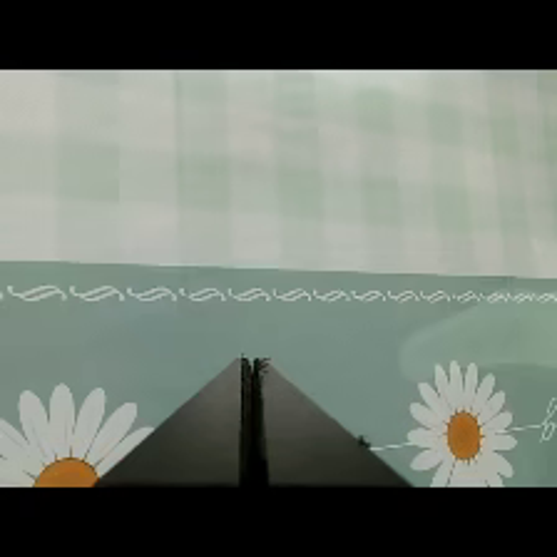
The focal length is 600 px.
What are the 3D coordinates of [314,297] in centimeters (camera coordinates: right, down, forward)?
(4.0, 0.7, 43.4)

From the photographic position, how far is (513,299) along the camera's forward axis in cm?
53.5

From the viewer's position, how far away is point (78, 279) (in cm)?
35.6

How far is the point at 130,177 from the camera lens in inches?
14.99

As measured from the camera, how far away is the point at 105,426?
0.350 metres

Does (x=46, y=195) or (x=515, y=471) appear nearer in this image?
(x=46, y=195)

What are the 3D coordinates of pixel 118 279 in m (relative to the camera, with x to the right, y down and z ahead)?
(-0.087, -0.005, 0.368)

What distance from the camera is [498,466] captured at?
0.496 metres

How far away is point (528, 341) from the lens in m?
0.537

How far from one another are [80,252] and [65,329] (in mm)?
47

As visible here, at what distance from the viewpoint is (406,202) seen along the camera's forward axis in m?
0.490

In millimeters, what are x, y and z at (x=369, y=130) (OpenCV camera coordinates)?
(88, -127, 482)

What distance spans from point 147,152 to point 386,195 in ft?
0.650

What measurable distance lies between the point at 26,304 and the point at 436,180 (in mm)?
347

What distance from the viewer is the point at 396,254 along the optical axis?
0.477m

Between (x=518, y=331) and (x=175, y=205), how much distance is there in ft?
1.086

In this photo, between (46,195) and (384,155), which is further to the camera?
(384,155)

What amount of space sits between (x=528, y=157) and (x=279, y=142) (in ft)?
0.919

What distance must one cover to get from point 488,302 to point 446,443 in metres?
0.131

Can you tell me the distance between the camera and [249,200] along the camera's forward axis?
0.420 metres
